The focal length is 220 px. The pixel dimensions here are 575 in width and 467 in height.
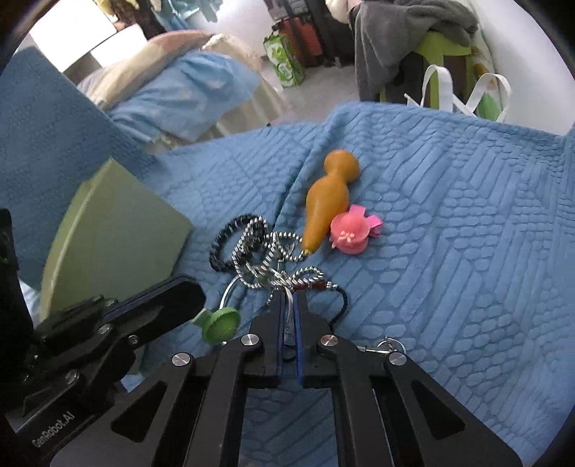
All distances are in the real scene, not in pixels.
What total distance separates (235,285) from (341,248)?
0.083 meters

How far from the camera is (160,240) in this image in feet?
0.592

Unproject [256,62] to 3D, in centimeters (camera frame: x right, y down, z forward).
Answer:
(-9.9, -61.6, 57.7)

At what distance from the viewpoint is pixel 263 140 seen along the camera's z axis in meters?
0.241

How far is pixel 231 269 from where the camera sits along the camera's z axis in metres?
0.163

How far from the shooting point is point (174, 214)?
191 mm

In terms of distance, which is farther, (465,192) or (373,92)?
(373,92)

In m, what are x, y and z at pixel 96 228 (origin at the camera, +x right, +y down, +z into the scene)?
(-0.144, -0.009, 0.122)

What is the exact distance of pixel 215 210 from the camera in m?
0.216

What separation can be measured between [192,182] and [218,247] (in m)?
0.129

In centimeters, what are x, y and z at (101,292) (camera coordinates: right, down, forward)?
(-14.9, 4.3, 12.8)

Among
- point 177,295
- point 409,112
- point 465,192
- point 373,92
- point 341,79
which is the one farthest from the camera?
point 341,79

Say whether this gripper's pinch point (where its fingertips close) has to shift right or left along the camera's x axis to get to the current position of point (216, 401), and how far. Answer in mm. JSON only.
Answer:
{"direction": "left", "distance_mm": 21}

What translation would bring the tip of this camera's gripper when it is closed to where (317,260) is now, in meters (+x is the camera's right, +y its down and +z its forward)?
(0.021, -0.023, 0.020)

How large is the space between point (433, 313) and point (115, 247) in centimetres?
23.4

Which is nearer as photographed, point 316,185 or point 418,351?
point 418,351

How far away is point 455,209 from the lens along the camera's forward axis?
128 mm

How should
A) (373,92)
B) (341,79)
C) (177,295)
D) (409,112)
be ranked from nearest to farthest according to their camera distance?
(177,295) < (409,112) < (373,92) < (341,79)

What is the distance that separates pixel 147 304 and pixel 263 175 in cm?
16.6

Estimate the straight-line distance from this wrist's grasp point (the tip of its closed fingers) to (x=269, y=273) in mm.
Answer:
28

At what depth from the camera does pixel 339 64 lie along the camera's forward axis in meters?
1.079

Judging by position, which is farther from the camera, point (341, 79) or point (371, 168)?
point (341, 79)

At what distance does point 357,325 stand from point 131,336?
119 mm

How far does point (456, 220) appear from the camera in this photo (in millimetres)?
125

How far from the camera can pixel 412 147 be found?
0.161 m

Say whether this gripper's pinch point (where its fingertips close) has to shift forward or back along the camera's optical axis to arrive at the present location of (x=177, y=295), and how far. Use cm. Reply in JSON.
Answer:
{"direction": "back", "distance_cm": 4.4}
